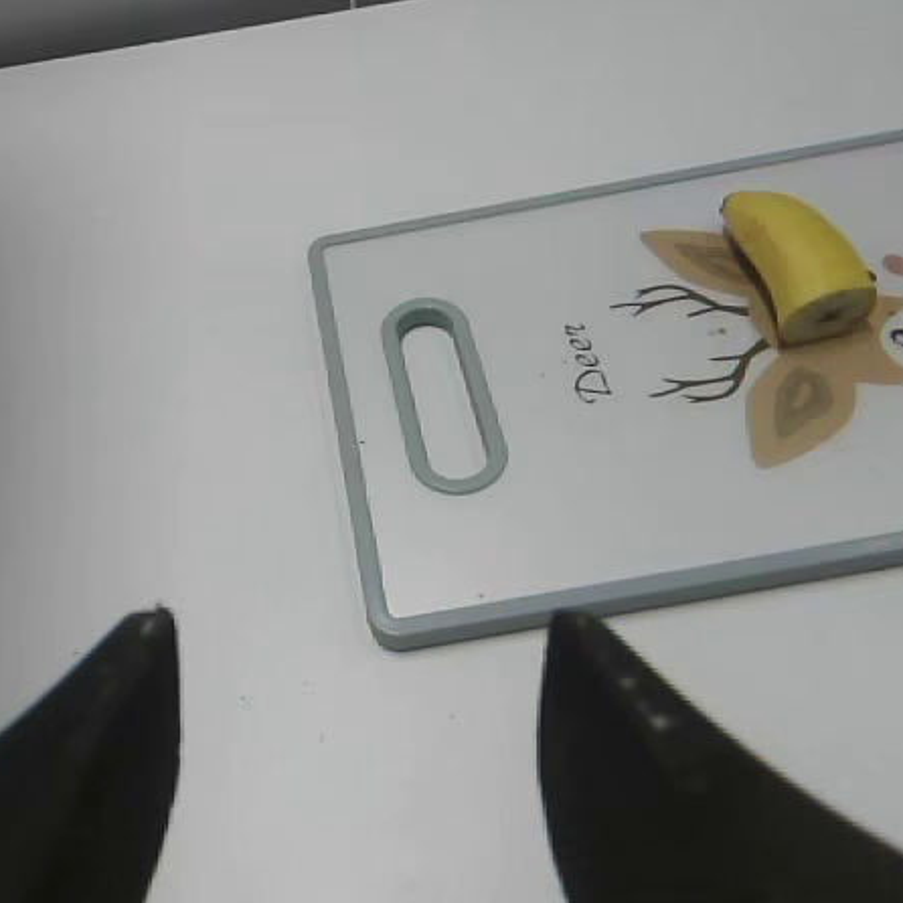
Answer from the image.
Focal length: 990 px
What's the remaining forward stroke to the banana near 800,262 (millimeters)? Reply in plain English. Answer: It's 297 mm.
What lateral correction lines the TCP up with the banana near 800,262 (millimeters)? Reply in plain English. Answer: Should be 182 mm right.
